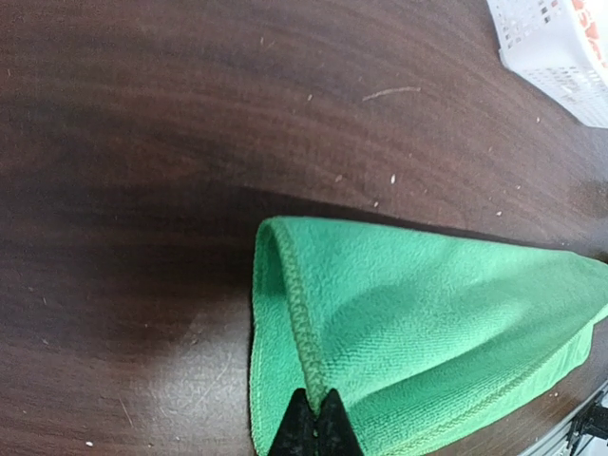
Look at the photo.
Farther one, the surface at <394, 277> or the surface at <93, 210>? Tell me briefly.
The surface at <394, 277>, it's more distant.
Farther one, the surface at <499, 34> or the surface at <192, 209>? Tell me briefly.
The surface at <499, 34>, it's more distant.
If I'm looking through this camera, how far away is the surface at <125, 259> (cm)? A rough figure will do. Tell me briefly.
Roughly 13 centimetres.
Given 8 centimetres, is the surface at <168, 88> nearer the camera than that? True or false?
False.
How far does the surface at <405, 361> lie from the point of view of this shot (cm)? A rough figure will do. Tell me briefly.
Depth: 15 centimetres.
